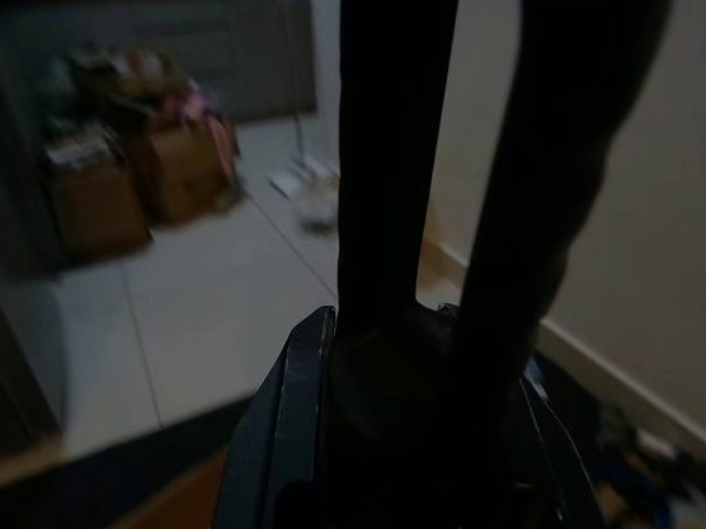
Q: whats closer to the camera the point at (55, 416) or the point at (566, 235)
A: The point at (566, 235)
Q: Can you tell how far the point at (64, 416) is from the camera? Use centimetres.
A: 110.7 centimetres
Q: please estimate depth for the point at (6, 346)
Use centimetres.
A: 90.1 centimetres
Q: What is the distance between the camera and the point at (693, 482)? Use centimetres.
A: 86.6 centimetres
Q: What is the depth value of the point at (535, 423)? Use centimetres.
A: 7.2 centimetres
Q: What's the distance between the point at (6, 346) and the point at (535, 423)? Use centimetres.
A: 106.7 centimetres
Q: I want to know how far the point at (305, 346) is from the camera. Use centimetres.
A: 8.4 centimetres
